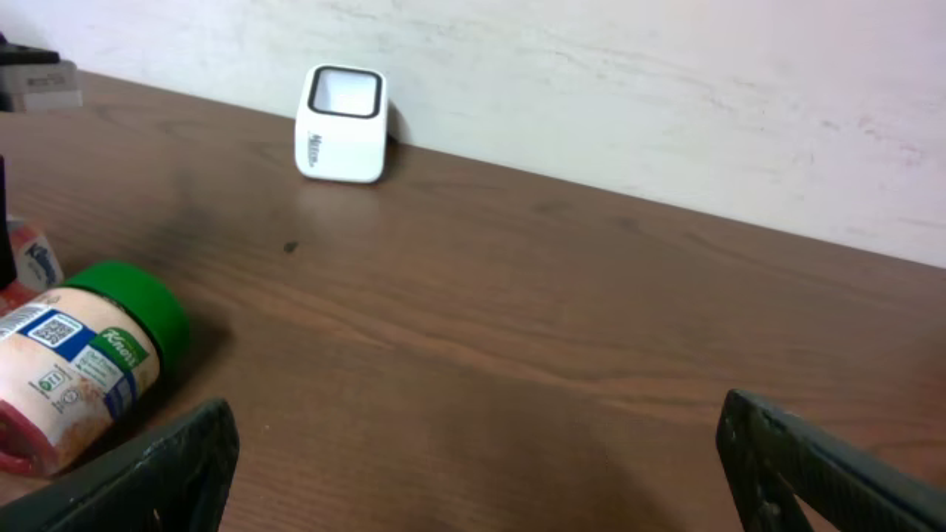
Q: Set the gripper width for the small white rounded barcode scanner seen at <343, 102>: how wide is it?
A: 8.6 cm
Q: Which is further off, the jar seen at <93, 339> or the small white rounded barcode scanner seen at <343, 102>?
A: the small white rounded barcode scanner
